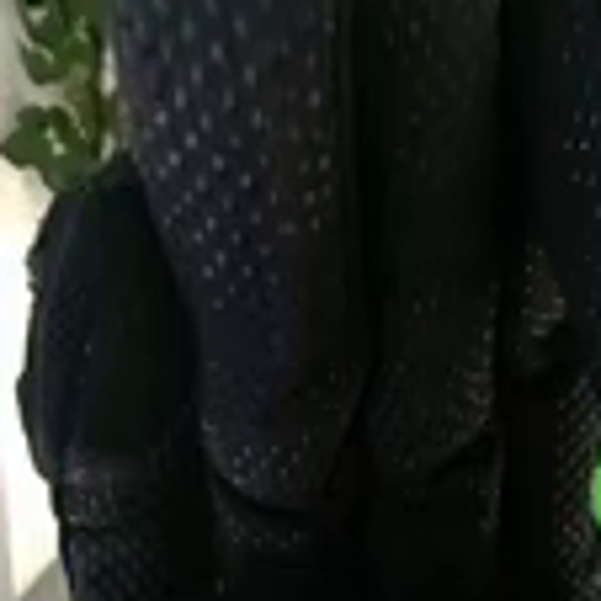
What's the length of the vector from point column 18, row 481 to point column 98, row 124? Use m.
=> approx. 1.04 meters
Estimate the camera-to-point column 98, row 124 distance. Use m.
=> approx. 2.91 meters
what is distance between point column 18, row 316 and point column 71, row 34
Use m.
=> approx. 0.80 meters
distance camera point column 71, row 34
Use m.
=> approx. 2.76 meters
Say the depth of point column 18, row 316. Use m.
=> approx. 2.94 meters
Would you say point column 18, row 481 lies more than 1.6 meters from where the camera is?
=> yes
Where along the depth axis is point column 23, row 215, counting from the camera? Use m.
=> approx. 2.93 meters
